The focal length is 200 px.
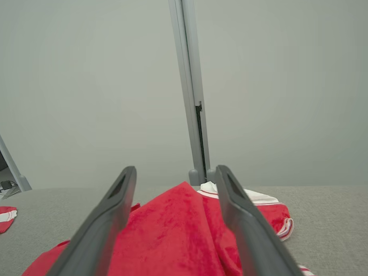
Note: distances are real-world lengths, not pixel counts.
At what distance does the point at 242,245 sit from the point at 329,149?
0.733m

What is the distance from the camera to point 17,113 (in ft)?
2.829

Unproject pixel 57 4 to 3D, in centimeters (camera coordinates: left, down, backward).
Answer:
(43.3, -45.6, -66.5)

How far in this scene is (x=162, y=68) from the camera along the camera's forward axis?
2.203ft

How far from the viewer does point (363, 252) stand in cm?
23.5

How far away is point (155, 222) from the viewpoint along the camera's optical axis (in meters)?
0.286

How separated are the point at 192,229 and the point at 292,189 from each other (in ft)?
0.796

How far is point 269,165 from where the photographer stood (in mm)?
710

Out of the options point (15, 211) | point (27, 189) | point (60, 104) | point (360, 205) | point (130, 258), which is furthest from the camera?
point (27, 189)

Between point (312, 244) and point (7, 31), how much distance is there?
1.131 m

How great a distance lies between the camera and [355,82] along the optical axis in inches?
22.73

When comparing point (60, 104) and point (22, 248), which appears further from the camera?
point (60, 104)

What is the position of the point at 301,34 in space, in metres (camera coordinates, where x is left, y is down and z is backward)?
(-0.317, -0.280, -0.567)

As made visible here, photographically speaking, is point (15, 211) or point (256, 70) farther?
point (256, 70)

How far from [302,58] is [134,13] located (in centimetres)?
51.8

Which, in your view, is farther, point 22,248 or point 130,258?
point 22,248

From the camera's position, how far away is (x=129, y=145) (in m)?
0.802

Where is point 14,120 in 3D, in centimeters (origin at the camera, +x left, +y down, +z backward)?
(80.7, -8.7, -88.1)

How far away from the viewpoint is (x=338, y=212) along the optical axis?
0.309m

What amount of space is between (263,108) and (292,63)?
0.479 ft

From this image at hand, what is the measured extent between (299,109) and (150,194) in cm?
51.9

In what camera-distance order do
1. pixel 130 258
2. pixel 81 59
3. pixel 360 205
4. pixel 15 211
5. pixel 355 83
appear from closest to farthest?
pixel 130 258
pixel 360 205
pixel 15 211
pixel 355 83
pixel 81 59

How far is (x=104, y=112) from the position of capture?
0.772 metres
